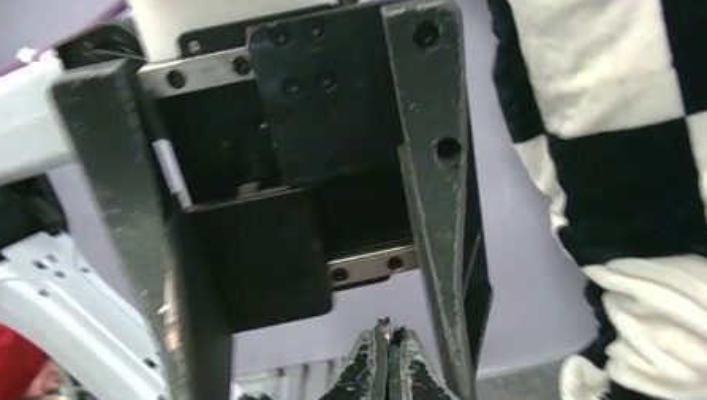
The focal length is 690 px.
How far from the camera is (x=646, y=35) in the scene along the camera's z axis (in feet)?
1.56

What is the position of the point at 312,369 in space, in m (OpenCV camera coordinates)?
(-0.046, 0.194, 0.773)

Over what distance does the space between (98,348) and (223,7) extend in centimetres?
31.9

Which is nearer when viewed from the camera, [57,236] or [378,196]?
[378,196]

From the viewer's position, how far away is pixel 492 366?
2.419 ft

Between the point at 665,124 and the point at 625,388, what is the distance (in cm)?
23.7

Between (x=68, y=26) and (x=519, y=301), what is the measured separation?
53.6 cm

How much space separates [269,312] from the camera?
23.7 centimetres

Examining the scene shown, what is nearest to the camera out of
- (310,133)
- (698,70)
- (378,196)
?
(310,133)

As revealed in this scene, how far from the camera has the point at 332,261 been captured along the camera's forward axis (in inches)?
9.18

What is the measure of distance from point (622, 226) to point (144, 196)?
464 millimetres

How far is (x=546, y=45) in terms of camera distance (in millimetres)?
534

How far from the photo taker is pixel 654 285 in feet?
1.81

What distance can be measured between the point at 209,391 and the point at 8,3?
0.59m

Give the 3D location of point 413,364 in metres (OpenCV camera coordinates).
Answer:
(0.010, 0.028, 0.116)

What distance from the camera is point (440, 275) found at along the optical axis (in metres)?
0.18

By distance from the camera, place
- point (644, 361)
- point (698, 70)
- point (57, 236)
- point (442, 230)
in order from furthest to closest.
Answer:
point (644, 361) → point (57, 236) → point (698, 70) → point (442, 230)

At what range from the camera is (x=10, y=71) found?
384 mm

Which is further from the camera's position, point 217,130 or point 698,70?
point 698,70

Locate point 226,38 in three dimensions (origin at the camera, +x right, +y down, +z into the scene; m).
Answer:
(-0.036, -0.045, 0.203)

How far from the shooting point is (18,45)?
26.56 inches

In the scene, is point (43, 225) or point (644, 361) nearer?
point (43, 225)

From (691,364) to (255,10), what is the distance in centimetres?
49.1
